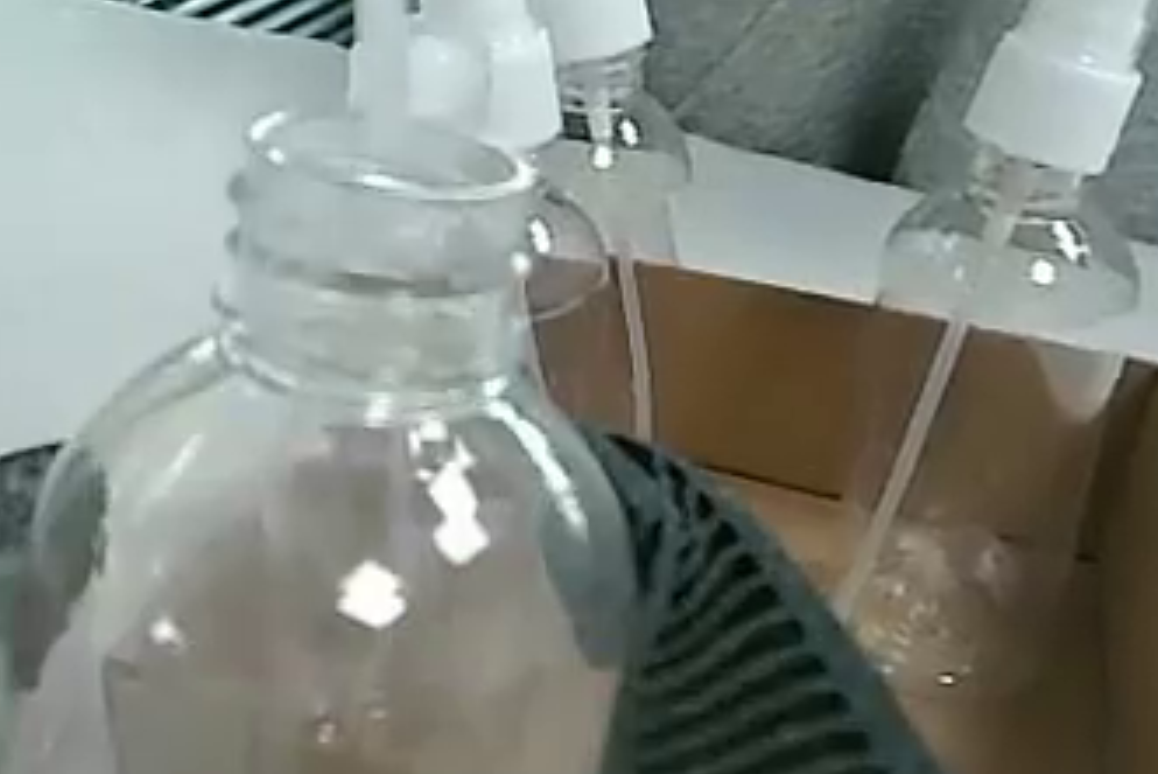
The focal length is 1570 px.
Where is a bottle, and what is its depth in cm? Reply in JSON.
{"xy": [323, 628], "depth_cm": 10.9}
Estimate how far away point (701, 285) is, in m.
0.39
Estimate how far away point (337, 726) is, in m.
0.11
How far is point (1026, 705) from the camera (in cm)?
33.9
